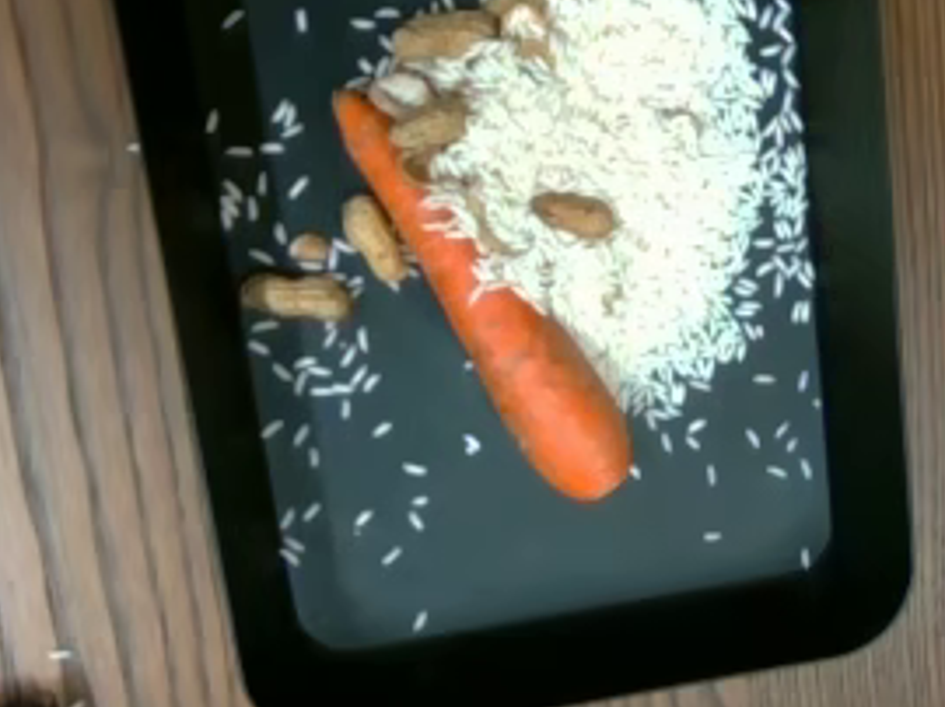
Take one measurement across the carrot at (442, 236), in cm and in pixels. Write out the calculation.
Real size ≈ 12.8 cm
Edges: (347, 92), (611, 489)
Size in pixels = sqrt((611 - 347)^2 + (489 - 92)^2) = 477 px
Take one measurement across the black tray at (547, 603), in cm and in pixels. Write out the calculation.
Real size ≈ 20.5 cm
Edges: (164, 245), (887, 194)
Size in pixels = sqrt((887 - 164)^2 + (245 - 194)^2) = 725 px
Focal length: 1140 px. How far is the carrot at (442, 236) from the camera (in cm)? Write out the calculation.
Depth = focal length * real size / size in pixels = 1140 * 12.8 / 477 = 30.6 cm
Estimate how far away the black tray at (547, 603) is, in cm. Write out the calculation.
Depth = focal length * real size / size in pixels = 1140 * 20.5 / 725 = 32.2 cm
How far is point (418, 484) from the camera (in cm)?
33.1
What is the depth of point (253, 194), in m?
0.307
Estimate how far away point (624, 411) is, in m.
0.335
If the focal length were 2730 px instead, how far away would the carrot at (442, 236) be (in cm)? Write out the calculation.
Depth = focal length * real size / size in pixels = 2730 * 12.8 / 477 = 73.3 cm
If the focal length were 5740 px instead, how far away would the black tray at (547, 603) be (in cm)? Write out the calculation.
Depth = focal length * real size / size in pixels = 5740 * 20.5 / 725 = 162.3 cm
